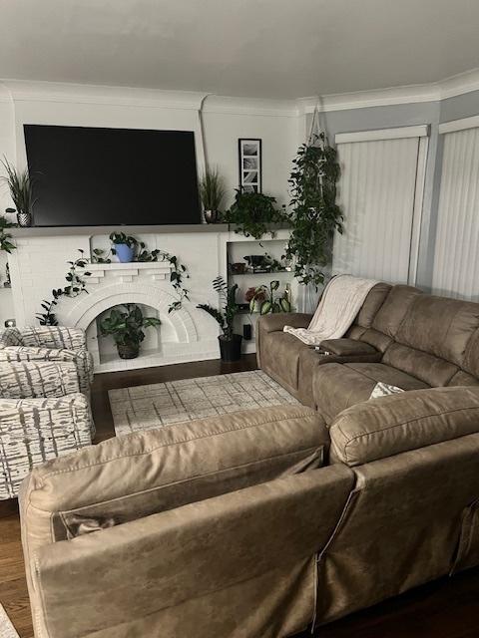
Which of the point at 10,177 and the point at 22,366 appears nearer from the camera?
the point at 22,366

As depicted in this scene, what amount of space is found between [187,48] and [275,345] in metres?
2.36

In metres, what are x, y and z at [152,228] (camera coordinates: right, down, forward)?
(-0.85, -0.88, 4.32)

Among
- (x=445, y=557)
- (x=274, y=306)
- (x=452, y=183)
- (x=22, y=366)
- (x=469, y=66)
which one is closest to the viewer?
(x=445, y=557)

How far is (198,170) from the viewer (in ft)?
14.9

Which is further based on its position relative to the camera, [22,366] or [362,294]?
[362,294]

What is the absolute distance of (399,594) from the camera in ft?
5.72

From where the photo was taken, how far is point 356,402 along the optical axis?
2676 mm

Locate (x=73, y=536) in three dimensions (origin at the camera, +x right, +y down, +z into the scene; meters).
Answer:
(-0.43, 0.57, 1.16)

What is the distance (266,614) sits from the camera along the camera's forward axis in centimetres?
143

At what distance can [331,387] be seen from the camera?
2.95 m

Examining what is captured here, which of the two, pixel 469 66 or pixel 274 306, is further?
pixel 274 306

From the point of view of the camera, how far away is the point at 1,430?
206 centimetres

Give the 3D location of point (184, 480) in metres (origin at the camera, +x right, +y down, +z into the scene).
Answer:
(-0.15, 0.45, 1.23)

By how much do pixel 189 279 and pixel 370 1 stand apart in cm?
289

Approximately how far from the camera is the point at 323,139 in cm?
457

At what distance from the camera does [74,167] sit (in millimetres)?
4152

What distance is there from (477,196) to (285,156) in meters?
2.02

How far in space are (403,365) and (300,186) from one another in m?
2.25

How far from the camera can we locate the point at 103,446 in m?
1.25

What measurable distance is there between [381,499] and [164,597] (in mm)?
704

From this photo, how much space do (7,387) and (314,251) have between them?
3.16m

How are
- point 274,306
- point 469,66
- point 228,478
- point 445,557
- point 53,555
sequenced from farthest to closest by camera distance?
point 274,306
point 469,66
point 445,557
point 228,478
point 53,555
